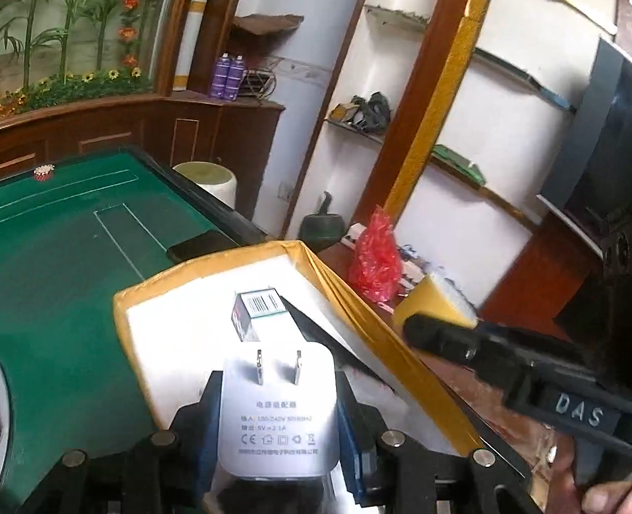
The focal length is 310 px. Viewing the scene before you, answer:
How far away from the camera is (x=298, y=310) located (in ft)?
0.859

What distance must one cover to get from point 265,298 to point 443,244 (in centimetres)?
109.6

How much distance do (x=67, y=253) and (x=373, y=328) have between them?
31.8cm

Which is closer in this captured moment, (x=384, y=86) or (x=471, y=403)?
(x=471, y=403)

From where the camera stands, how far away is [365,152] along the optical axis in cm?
125.6

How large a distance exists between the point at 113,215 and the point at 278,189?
1.350m

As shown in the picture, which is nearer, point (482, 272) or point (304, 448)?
point (304, 448)

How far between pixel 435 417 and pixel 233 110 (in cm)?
135.7

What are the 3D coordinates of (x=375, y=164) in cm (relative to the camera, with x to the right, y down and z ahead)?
(22.9, -34.8, 113.8)

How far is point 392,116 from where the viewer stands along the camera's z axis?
1.107 metres

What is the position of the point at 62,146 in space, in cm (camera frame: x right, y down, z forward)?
(-88.9, -44.4, 81.1)

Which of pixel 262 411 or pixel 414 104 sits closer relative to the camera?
pixel 262 411

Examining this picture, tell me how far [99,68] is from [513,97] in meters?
1.515

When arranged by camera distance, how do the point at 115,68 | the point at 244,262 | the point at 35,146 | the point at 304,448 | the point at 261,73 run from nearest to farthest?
1. the point at 304,448
2. the point at 244,262
3. the point at 35,146
4. the point at 115,68
5. the point at 261,73

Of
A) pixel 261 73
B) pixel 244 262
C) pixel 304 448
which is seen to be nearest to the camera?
pixel 304 448

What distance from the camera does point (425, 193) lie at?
1.162 metres

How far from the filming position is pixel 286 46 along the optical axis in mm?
1336

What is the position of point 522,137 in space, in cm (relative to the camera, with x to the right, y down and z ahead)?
(74.2, -44.4, 88.6)

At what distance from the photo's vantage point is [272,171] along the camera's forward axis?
1.641m

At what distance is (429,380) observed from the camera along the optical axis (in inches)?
8.83

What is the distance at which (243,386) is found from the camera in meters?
0.093

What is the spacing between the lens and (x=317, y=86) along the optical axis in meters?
1.341

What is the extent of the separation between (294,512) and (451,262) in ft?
3.965
